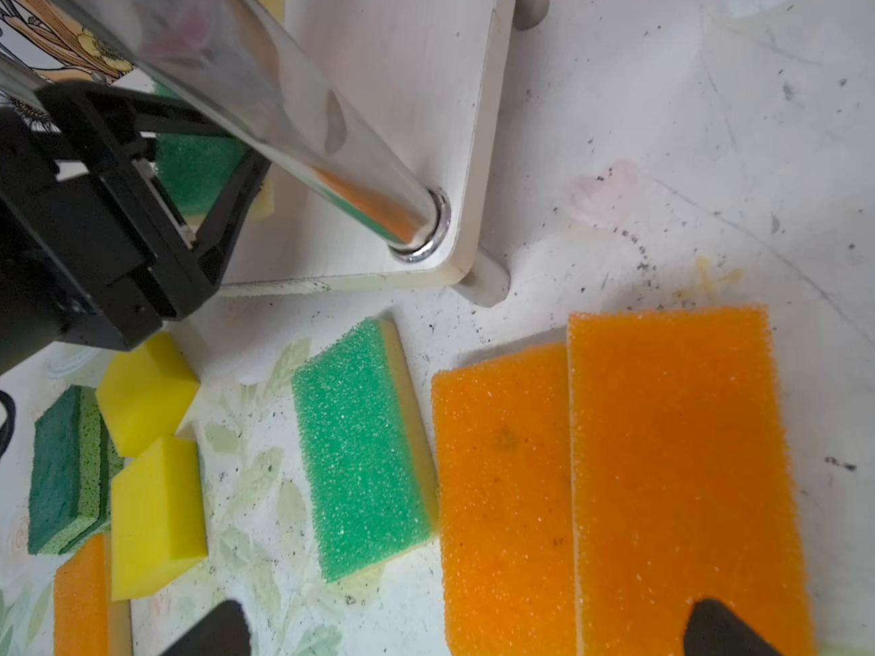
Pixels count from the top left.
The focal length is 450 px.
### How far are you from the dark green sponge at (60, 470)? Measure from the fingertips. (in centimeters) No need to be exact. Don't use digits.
forty-three centimetres

